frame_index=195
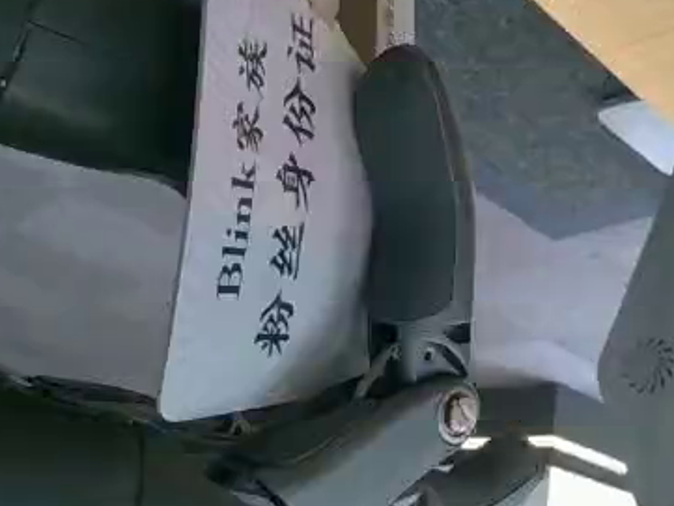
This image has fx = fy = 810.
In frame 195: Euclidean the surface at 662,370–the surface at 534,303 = 1.32 m
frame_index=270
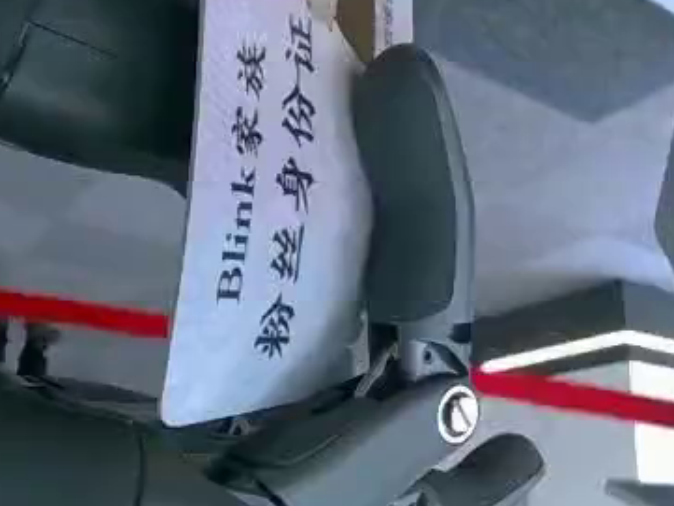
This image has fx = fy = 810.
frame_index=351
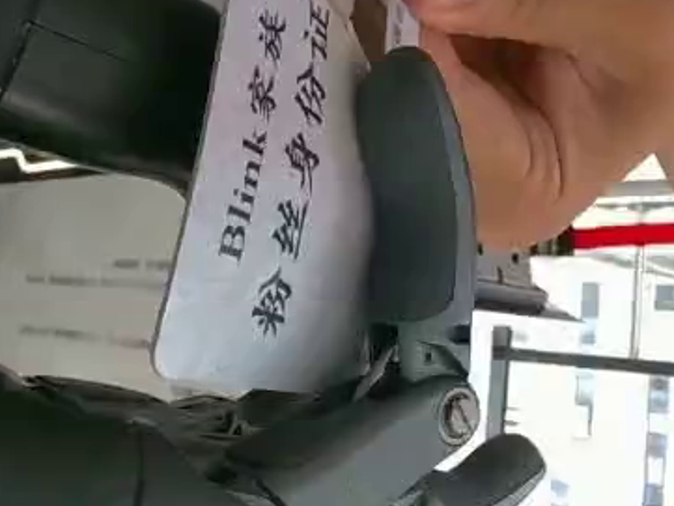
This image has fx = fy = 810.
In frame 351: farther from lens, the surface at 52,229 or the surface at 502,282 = the surface at 52,229
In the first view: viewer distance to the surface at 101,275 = 3.04 m
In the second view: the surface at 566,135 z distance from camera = 2.08 m
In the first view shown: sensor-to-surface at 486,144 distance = 1.73 m
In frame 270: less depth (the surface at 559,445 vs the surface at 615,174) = the surface at 615,174
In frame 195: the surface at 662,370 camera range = 1.22 m
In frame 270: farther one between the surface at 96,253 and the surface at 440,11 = the surface at 96,253
